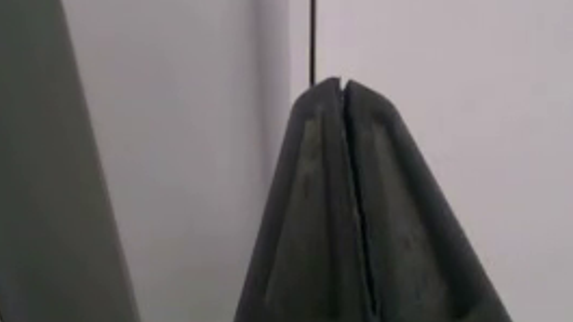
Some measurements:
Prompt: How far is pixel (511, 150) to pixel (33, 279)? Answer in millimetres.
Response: 336

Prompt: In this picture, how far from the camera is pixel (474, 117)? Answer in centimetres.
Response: 38.8

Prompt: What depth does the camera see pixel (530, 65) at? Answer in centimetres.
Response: 37.0

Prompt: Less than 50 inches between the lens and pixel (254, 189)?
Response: Yes.

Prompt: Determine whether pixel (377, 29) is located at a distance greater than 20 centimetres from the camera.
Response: Yes.

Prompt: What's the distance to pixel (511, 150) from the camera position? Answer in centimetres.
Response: 40.6

